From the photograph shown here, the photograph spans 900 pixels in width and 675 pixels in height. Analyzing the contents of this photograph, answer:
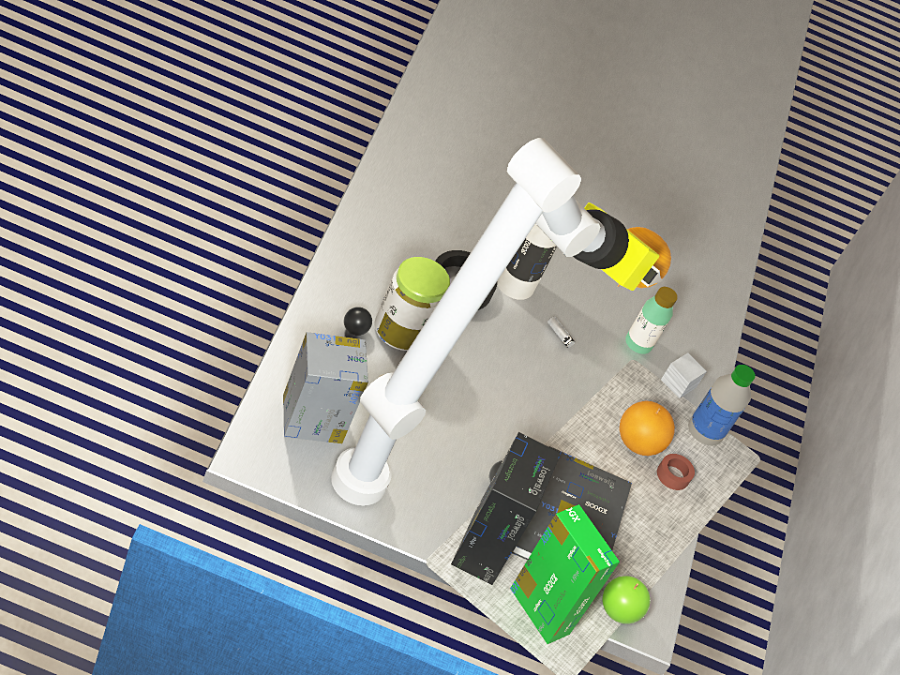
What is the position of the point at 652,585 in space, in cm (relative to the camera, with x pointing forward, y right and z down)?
(225.5, 26.6, 32.7)

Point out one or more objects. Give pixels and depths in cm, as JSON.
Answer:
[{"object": "bottle", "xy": [652, 321], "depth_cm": 247.2}]

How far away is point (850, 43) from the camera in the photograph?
434.8cm

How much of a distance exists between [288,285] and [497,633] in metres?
0.80

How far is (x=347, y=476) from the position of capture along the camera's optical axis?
2.18 m

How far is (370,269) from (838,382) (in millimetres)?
1219

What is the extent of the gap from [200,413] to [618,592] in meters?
1.07

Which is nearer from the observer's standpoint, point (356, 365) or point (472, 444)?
point (356, 365)

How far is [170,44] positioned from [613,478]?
1.70 metres

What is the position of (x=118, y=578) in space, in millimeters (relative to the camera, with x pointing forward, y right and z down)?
(2741, -531, 387)

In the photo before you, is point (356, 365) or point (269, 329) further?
point (269, 329)

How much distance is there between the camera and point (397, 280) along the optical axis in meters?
2.32

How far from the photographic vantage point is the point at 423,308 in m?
2.31

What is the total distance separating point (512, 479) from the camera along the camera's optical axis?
6.803ft

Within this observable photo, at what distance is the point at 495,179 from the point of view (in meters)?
2.67

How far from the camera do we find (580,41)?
2.96 metres

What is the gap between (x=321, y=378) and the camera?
84.26 inches

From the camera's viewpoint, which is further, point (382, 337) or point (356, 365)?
point (382, 337)
